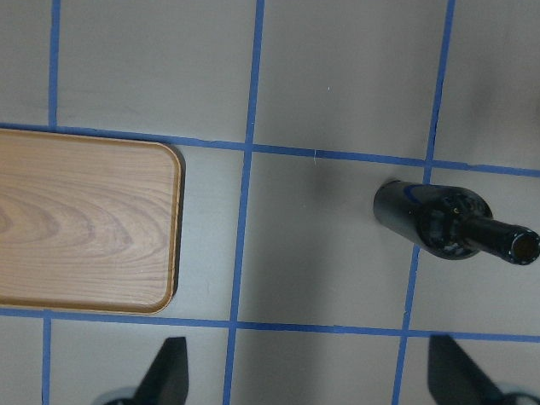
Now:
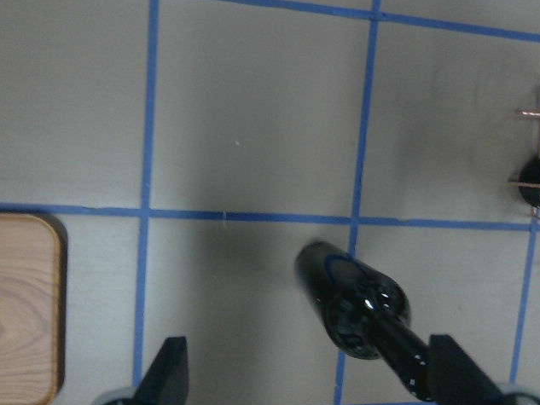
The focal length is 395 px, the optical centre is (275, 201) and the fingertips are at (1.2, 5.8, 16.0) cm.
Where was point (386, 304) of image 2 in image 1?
[474, 208]
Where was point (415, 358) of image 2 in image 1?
[509, 234]
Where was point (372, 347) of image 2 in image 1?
[464, 241]
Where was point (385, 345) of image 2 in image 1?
[478, 235]
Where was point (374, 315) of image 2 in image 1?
[464, 217]
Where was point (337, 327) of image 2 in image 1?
[429, 233]
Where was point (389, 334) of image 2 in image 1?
[481, 227]
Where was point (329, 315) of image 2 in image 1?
[421, 224]
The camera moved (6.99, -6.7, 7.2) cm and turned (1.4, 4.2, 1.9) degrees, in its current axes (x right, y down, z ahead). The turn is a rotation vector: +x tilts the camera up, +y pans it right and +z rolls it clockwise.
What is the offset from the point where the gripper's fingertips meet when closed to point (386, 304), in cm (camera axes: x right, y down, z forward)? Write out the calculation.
In image 1: (474, 208)
Lens distortion: small
With the camera's turn undone = (474, 208) rotated by (-1.4, -4.2, -1.9) degrees = (439, 211)
Parallax in y = 211 - 304 = -93 px
Pixels from centre = 211 - 201 = 10 px
Depth = (focal length * move down - pixels from centre * move ahead) / parallax = (395 * (-6.7) - 10 * 7.2) / (-93) = (-2646.5 - 72) / (-93) = -2718.5 / (-93) = 29.2 cm
Right of the camera = (x - centre x) * depth / focal length = (386 - 275) * 29.2 / 395 = 8.2 cm
Down from the camera = (y - centre y) * depth / focal length = (304 - 201) * 29.2 / 395 = 7.6 cm
From the fingertips = (right, down, depth) - fingertips = (8.2, 7.6, 29.2) - (1.2, 5.8, 16.0) = (7.0, 1.8, 13.2) cm
If I closed now, would that point be between the fingertips? no
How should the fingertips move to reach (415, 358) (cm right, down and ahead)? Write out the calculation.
In image 1: (509, 234)
Lens distortion: small
With the camera's turn undone = (509, 234) rotated by (-1.4, -4.2, -1.9) degrees = (473, 235)
Parallax in y = 235 - 358 = -123 px
Pixels from centre = 235 - 201 = 34 px
Depth = (focal length * move down - pixels from centre * move ahead) / parallax = (395 * (-6.7) - 34 * 7.2) / (-123) = (-2646.5 - 244.8) / (-123) = -2891.3 / (-123) = 23.5 cm
Right of the camera = (x - centre x) * depth / focal length = (415 - 275) * 23.5 / 395 = 8.3 cm
Down from the camera = (y - centre y) * depth / focal length = (358 - 201) * 23.5 / 395 = 9.3 cm
From the fingertips = (right, down, depth) - fingertips = (8.3, 9.3, 23.5) - (1.2, 5.8, 16.0) = (7.1, 3.5, 7.5) cm
If I closed now, would that point be between the fingertips? no
